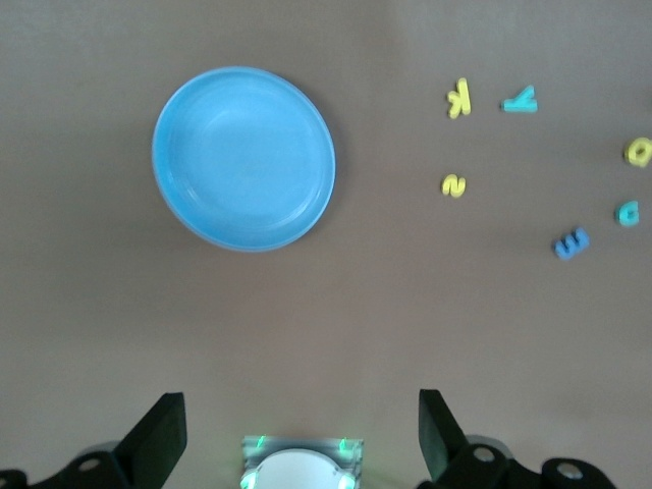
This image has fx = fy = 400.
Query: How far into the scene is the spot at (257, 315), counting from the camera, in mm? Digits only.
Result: 534
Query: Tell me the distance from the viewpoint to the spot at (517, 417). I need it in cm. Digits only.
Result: 60.3
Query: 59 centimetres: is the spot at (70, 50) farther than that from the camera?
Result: Nope
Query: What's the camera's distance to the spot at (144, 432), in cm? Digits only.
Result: 11.9
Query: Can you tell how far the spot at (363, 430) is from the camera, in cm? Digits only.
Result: 62.3
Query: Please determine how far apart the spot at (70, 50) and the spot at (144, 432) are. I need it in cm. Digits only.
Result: 43.7
